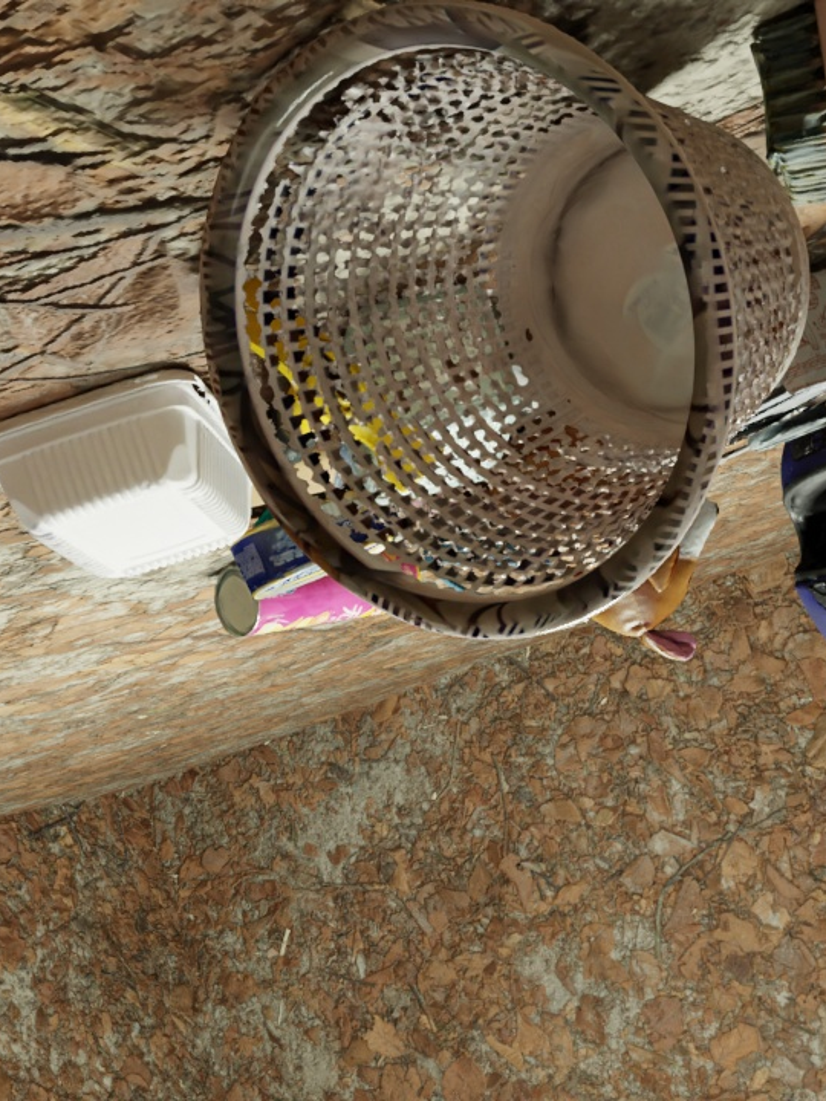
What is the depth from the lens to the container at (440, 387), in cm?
80.9
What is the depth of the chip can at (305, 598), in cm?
137.4
